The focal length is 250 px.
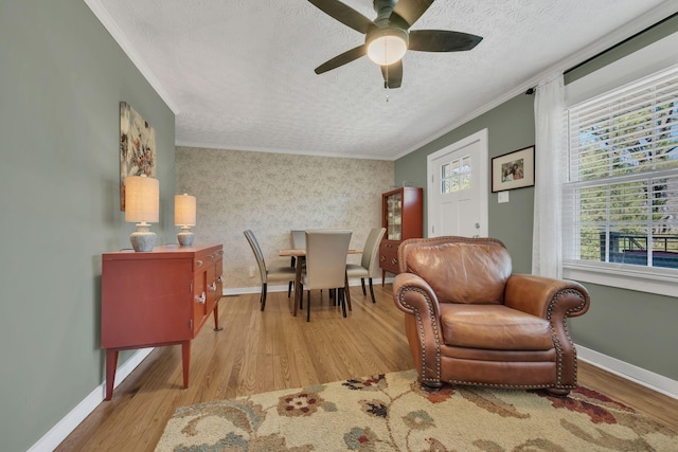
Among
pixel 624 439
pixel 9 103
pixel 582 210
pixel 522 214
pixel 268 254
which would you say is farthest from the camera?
pixel 268 254

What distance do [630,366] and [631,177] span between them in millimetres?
1276

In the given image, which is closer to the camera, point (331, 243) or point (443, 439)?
point (443, 439)

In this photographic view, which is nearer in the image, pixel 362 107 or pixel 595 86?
pixel 595 86

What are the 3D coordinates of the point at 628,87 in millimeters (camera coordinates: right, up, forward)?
(2002, 959, 1742)

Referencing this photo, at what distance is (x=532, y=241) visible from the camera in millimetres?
2328

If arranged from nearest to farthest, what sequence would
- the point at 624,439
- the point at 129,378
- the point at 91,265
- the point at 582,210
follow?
1. the point at 624,439
2. the point at 91,265
3. the point at 129,378
4. the point at 582,210

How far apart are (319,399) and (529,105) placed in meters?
3.00

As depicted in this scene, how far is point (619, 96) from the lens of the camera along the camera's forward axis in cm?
181

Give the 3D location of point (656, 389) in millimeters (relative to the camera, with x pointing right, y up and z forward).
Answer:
(1954, -1004, 1553)

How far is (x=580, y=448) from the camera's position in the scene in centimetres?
110

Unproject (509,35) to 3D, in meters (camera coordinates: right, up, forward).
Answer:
(1.19, 1.33, 1.76)

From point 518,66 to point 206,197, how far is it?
4148 millimetres

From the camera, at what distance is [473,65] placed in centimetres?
208

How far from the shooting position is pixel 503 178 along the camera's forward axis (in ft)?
8.63

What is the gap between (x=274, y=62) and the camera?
80.4 inches

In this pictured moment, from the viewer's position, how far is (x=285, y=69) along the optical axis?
2.13m

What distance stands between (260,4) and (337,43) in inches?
22.4

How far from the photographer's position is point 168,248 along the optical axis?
1860mm

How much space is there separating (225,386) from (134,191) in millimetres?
1320

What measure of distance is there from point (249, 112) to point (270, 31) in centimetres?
135

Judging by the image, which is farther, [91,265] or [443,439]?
[91,265]

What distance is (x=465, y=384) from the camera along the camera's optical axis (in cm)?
152
